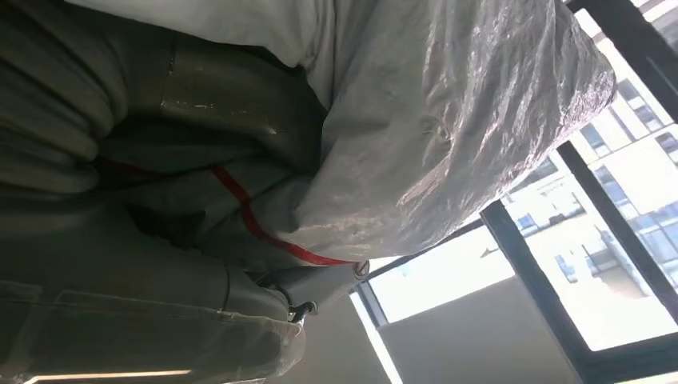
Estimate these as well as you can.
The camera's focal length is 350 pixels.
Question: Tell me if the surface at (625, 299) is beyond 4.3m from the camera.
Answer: No.

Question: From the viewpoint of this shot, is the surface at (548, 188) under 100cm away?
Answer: No.

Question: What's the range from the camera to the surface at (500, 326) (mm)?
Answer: About 2470mm.

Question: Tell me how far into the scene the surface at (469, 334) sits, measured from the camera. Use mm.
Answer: It's about 2481mm away.

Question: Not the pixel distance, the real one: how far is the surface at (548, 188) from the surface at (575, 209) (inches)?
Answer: 8.6in

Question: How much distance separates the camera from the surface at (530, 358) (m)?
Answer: Its depth is about 2.386m.

